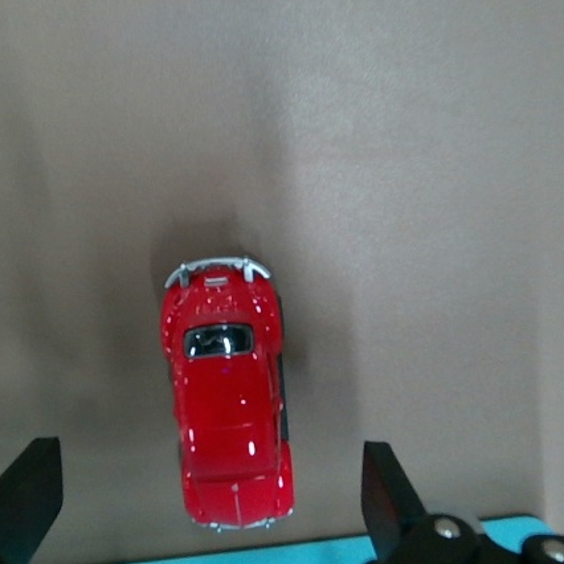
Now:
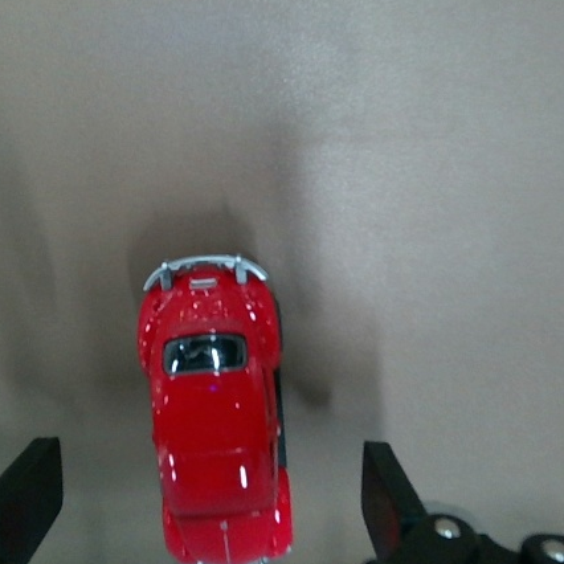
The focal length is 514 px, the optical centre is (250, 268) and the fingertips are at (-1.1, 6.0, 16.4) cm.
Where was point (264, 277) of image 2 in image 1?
[267, 276]
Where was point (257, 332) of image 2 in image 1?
[262, 323]
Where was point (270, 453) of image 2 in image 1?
[274, 426]
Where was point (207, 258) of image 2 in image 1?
[219, 260]
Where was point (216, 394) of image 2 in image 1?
[227, 376]
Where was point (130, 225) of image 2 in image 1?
[151, 230]
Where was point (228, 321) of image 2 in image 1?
[237, 313]
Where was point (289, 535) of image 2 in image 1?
[290, 498]
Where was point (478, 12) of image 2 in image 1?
[450, 48]
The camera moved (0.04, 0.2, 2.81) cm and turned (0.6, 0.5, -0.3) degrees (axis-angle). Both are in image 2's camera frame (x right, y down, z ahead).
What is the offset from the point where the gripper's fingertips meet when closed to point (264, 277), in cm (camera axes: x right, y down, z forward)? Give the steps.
In image 1: (267, 276)
Lens distortion: small
Without the rotation = (267, 276) rotated by (-0.6, -0.5, 0.3) degrees = (262, 281)
Disparity in y = 281 − 277 = 4 px, too small to triangulate
Estimated depth ≈ 16.6 cm
Right of the camera = (x − centre x) × depth ÷ focal length = (264 − 250) × 16.6 ÷ 514 = 0.5 cm
Down from the camera = (y − centre y) × depth ÷ focal length = (277 − 268) × 16.6 ÷ 514 = 0.3 cm
Offset = (right, down, depth) − fingertips = (0.5, 0.3, 16.6) − (-1.1, 6.0, 16.4) = (1.6, -5.7, 0.2) cm
If I closed now, would that point be between the fingertips? no
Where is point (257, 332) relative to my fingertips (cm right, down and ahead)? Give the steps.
In image 1: (262, 323)
Lens distortion: small
Without the rotation = (262, 323) rotated by (-0.6, -0.5, 0.3) degrees = (257, 328)
Disparity in y = 328 − 332 = -4 px, too small to triangulate
Estimated depth ≈ 15.8 cm
Right of the camera = (x − centre x) × depth ÷ focal length = (257 − 250) × 15.8 ÷ 514 = 0.2 cm
Down from the camera = (y − centre y) × depth ÷ focal length = (332 − 268) × 15.8 ÷ 514 = 2.0 cm
Offset = (right, down, depth) − fingertips = (0.2, 2.0, 15.8) − (-1.1, 6.0, 16.4) = (1.3, -4.0, -0.6) cm
If I closed now, would that point be between the fingertips? no
